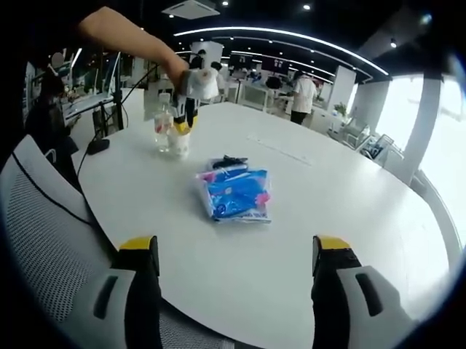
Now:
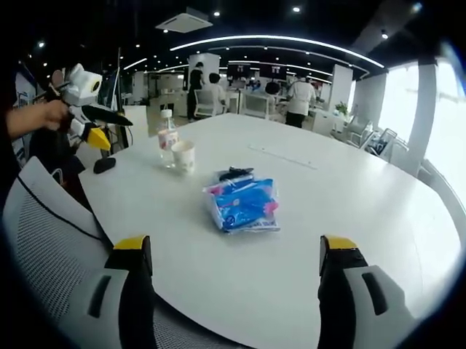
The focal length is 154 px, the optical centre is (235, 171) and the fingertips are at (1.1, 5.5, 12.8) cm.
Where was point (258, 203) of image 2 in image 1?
[250, 193]
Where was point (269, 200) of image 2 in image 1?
[262, 191]
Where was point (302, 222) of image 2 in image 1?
[294, 216]
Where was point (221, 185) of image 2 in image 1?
[214, 172]
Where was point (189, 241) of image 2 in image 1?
[181, 229]
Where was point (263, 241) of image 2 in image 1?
[255, 232]
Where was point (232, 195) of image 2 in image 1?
[225, 183]
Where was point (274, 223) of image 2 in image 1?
[265, 215]
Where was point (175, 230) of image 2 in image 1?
[166, 215]
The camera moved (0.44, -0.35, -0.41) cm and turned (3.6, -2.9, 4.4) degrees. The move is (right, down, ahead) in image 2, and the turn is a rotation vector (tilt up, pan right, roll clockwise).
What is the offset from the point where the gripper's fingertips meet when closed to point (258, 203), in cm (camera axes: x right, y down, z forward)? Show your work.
Same point in image 1: (250, 193)
Lens distortion: small
Corrected for the turn = (250, 193) rotated by (-3.6, 2.9, -4.4) degrees = (260, 202)
Shift in x = 260 - 258 = 2 px, too small to triangulate
Depth by eye: about 30.3 cm
Right of the camera = (x - centre x) * depth / focal length = (258 - 235) * 30.3 / 154 = 4.5 cm
Down from the camera = (y - centre y) * depth / focal length = (203 - 171) * 30.3 / 154 = 6.3 cm
From the fingertips = (right, down, depth) - fingertips = (4.5, 6.3, 30.3) - (1.1, 5.5, 12.8) = (3.4, 0.8, 17.5) cm
Would the fingertips close on that exact spot? no
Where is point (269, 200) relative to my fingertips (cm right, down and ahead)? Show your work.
Same point in image 1: (262, 191)
Lens distortion: small
Corrected for the turn = (262, 191) rotated by (-3.6, 2.9, -4.4) degrees = (272, 199)
Shift in x = 272 - 269 = 3 px, too small to triangulate
Depth by eye: about 31.0 cm
Right of the camera: about 7.1 cm
Down from the camera: about 6.0 cm
From the fingertips = (right, down, depth) - fingertips = (7.1, 6.0, 31.0) - (1.1, 5.5, 12.8) = (6.0, 0.5, 18.2) cm
Would the fingertips close on that exact spot? no
